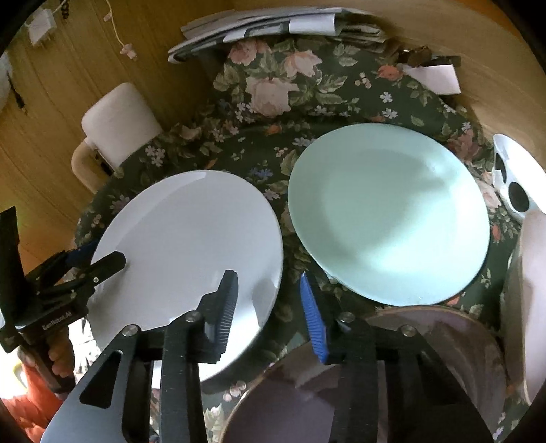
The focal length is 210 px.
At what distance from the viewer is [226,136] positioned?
10.37 inches

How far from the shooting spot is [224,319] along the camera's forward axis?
0.261 feet

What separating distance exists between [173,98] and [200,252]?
240mm

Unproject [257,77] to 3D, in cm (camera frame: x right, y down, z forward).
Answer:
(-1.5, -15.3, 18.7)

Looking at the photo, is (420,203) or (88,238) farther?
(88,238)

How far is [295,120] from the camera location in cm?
23.0

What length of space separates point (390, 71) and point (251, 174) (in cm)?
17.3

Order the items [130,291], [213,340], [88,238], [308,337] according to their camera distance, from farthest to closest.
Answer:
[88,238], [130,291], [308,337], [213,340]

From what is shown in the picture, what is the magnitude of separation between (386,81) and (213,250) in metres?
0.214

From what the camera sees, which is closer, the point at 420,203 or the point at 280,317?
the point at 280,317

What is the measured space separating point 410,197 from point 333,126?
118mm

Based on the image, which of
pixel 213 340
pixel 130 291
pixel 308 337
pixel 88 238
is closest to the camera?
pixel 213 340

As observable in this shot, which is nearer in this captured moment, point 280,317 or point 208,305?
point 208,305

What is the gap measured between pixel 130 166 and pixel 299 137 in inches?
7.58

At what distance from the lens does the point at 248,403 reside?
0.084 metres

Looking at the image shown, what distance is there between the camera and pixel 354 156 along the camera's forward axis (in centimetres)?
19.3

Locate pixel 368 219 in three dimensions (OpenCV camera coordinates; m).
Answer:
(0.075, -0.002, 0.156)

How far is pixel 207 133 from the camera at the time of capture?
261 mm

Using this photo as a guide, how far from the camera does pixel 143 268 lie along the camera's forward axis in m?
0.163

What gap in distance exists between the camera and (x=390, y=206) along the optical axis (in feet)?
0.516

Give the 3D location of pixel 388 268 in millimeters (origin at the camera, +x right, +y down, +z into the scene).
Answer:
(81, 33, 130)

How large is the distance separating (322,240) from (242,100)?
0.188 meters

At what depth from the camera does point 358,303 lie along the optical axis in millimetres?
121
